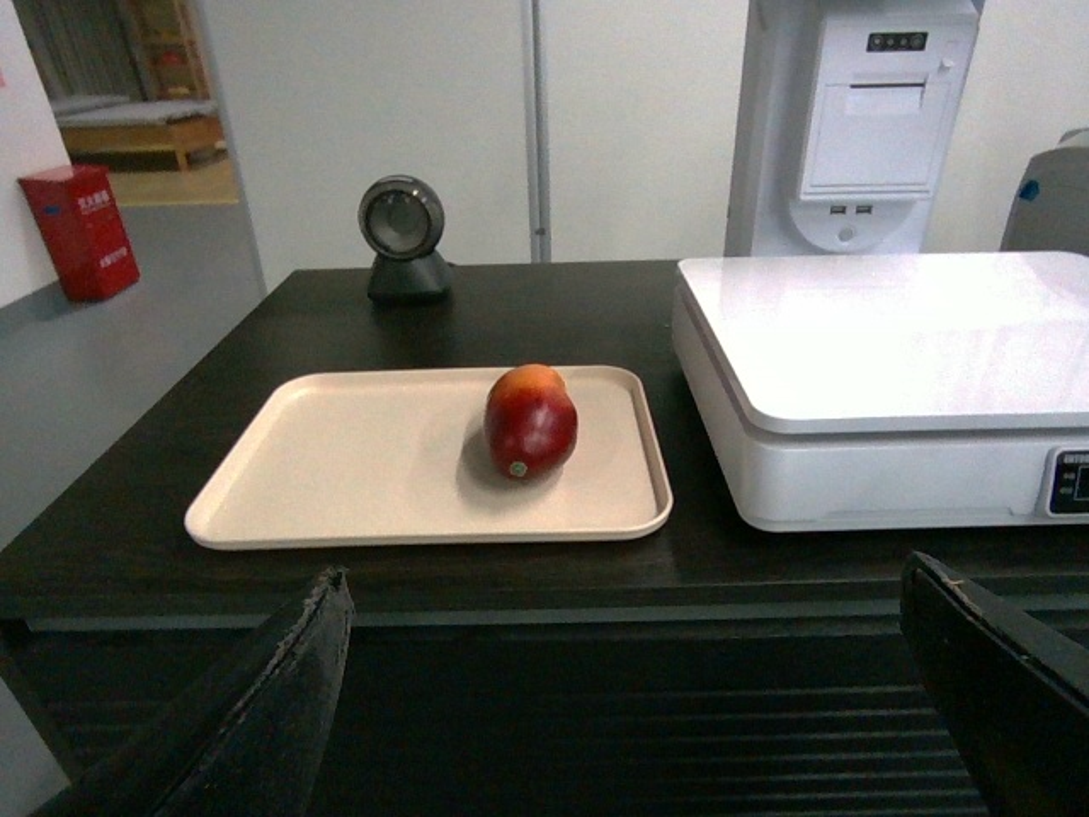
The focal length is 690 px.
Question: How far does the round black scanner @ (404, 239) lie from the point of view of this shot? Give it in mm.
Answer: Roughly 748 mm

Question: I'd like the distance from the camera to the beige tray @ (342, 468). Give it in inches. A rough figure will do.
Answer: Roughly 19 in

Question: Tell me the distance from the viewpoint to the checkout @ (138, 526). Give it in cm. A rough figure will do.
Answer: Roughly 44 cm

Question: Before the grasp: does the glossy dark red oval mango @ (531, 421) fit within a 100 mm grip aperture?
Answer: Yes

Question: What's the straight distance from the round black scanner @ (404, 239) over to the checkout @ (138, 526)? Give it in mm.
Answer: Roughly 424 mm

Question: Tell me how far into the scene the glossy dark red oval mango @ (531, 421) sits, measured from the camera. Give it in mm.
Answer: Roughly 441 mm

